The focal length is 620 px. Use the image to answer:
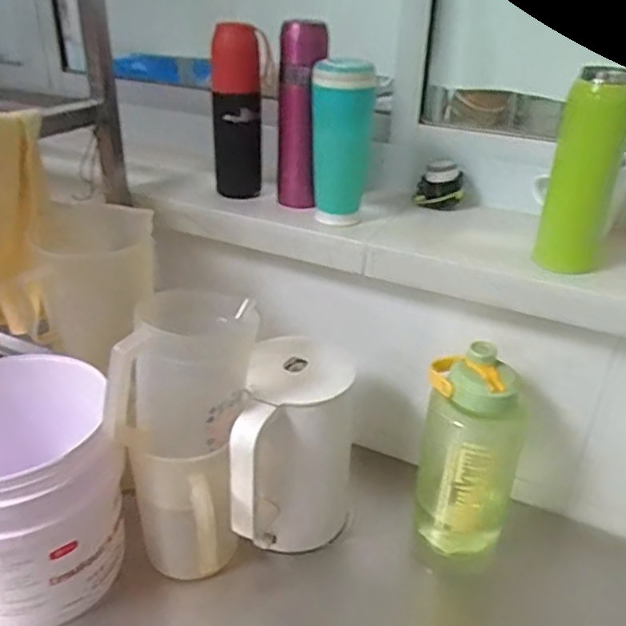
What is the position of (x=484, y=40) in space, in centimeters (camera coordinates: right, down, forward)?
(23.4, -37.2, 84.8)

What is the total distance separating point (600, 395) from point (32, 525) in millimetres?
642

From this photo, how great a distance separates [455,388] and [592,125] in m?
0.306

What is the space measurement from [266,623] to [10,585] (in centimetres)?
27.6

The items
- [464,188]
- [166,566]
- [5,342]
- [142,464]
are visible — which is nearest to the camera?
[142,464]

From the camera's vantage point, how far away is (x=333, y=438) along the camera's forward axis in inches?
29.89

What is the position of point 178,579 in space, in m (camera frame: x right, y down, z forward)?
(-0.161, 0.320, 0.744)

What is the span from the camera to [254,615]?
0.717 metres

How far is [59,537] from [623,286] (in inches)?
25.18

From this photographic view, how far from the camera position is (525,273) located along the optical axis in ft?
2.336

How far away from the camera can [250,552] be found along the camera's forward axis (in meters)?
0.783

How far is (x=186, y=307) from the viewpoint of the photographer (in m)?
0.746

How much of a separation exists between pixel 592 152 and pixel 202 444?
1.652ft

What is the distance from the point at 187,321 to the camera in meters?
0.750

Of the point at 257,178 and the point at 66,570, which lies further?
the point at 257,178

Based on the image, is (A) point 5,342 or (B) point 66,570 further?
(A) point 5,342

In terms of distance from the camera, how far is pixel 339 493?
806 millimetres

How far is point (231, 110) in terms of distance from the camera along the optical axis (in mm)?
846

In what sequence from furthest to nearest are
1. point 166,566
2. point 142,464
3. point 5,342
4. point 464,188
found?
point 5,342
point 464,188
point 166,566
point 142,464

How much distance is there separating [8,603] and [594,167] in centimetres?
75.5

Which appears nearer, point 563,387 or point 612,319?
point 612,319

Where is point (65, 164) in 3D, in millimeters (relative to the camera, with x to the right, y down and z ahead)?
(-332, -199, 831)

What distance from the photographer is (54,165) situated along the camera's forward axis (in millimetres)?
812
